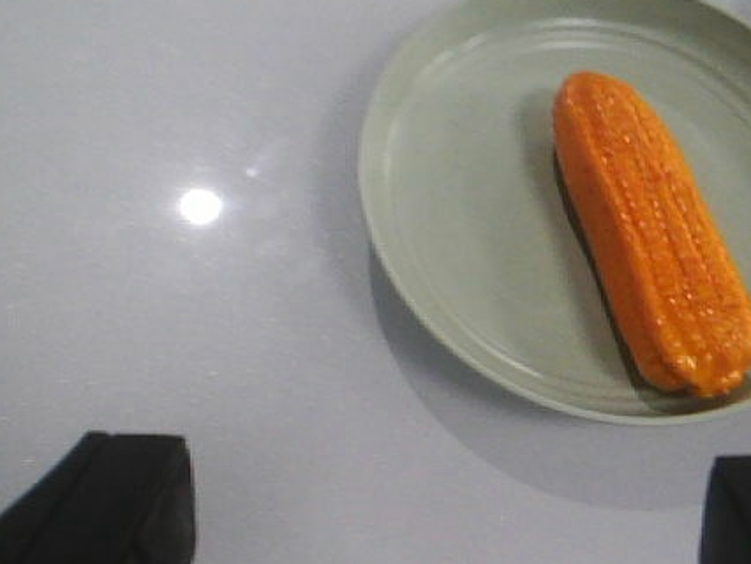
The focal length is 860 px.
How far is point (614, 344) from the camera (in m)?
0.321
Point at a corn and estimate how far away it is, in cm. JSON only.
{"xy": [679, 302], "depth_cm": 29.2}
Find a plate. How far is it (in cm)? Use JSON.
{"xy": [476, 244], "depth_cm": 32.9}
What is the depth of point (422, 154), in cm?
33.8
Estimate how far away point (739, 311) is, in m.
0.291
